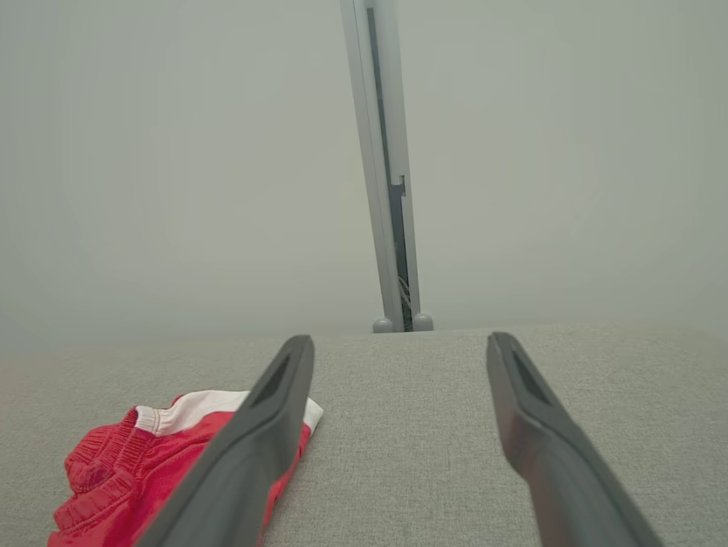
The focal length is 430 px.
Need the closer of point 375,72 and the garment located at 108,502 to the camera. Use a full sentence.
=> Of point 375,72 and the garment located at 108,502, the camera is closer to the garment located at 108,502.
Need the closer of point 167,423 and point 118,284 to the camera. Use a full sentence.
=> Of point 167,423 and point 118,284, the camera is closer to point 167,423.
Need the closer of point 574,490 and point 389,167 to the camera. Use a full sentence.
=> Of point 574,490 and point 389,167, the camera is closer to point 574,490.
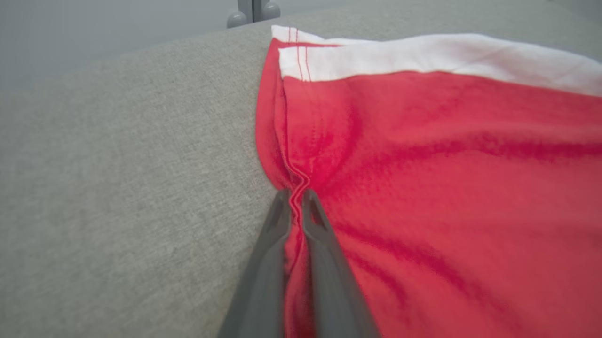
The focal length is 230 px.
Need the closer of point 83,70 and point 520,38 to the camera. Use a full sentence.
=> Of point 83,70 and point 520,38, the camera is closer to point 83,70.
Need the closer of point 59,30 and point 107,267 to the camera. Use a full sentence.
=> Of point 59,30 and point 107,267, the camera is closer to point 107,267.
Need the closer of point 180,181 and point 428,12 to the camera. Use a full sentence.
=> Of point 180,181 and point 428,12, the camera is closer to point 180,181.
